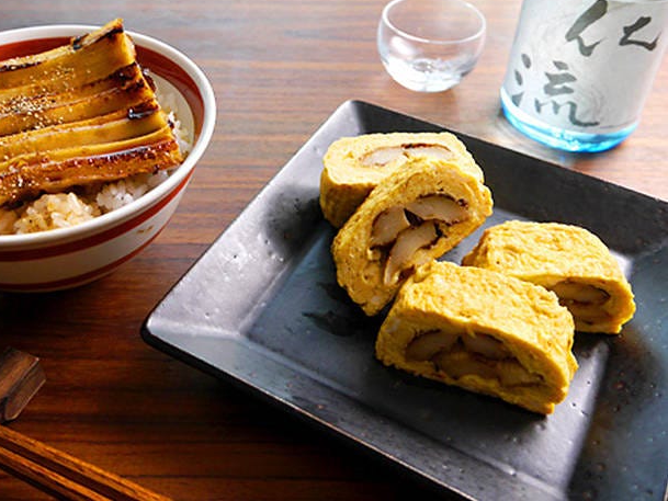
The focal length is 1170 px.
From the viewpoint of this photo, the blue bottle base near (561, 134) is 53.6 centimetres away.
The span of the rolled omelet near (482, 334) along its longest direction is 6.7 centimetres.
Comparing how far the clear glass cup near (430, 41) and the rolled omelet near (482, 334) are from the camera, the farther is the clear glass cup.
